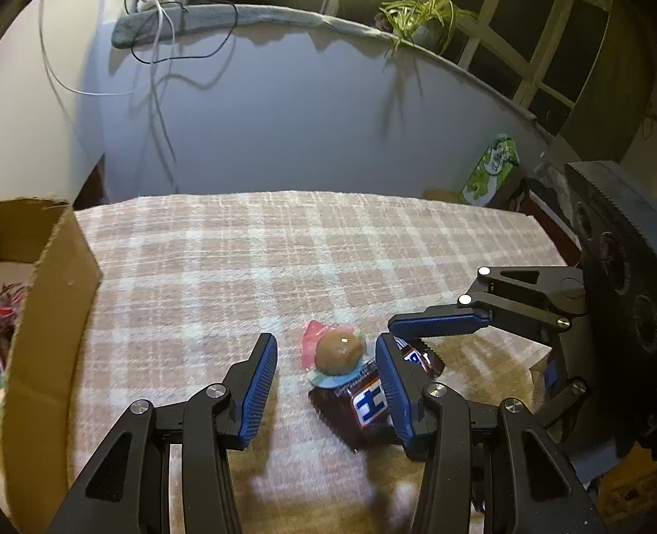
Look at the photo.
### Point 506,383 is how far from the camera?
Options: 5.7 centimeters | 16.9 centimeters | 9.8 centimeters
16.9 centimeters

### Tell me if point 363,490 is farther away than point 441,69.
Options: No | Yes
No

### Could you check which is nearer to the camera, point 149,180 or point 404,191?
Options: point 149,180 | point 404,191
point 149,180

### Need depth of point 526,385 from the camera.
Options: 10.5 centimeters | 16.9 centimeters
16.9 centimeters

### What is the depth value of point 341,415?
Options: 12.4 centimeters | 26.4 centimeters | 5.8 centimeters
12.4 centimeters

